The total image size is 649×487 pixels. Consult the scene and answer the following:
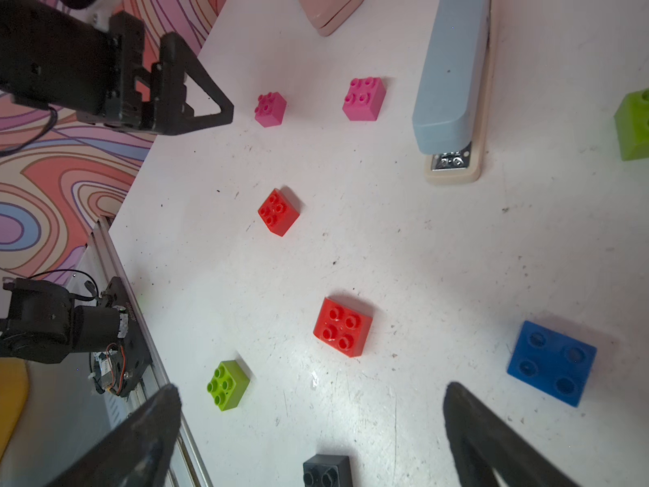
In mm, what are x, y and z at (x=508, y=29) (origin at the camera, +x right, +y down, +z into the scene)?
(156, -169, 236)

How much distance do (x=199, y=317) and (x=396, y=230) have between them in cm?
26.7

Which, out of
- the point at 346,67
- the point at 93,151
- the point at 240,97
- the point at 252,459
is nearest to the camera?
the point at 252,459

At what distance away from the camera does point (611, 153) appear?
0.18 m

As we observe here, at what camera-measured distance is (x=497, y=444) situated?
0.227 ft

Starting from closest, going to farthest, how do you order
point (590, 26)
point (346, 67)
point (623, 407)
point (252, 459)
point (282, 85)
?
point (623, 407)
point (590, 26)
point (252, 459)
point (346, 67)
point (282, 85)

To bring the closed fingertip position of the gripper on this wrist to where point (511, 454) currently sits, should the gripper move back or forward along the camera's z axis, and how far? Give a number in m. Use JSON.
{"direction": "back", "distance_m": 0.030}

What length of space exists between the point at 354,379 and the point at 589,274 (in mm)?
173

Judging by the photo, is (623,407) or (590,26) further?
(590,26)

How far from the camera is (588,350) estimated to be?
0.497ft

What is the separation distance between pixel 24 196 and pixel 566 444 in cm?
81.6

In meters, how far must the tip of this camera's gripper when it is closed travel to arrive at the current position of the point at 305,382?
0.17

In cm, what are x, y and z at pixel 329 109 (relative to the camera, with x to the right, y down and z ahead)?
(0.5, -14.7, 32.1)

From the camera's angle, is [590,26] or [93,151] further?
[93,151]

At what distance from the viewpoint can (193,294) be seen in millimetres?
366

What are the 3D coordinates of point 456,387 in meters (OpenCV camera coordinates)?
(0.043, 0.044, 0.090)

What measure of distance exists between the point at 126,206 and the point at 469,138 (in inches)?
24.61

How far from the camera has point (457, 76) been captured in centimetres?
18.0

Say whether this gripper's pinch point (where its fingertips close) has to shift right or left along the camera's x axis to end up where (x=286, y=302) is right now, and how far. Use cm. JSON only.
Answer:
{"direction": "left", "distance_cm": 3.7}

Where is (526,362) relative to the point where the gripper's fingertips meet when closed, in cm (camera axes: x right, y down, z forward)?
(12.0, 1.4, 6.8)

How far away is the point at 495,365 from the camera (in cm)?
18.5

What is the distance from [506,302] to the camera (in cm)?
19.0

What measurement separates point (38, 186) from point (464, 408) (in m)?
0.75

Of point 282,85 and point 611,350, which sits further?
point 282,85

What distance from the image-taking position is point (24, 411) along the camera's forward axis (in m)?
0.56

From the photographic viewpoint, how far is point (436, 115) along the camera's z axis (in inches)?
7.00

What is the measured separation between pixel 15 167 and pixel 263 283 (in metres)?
0.55
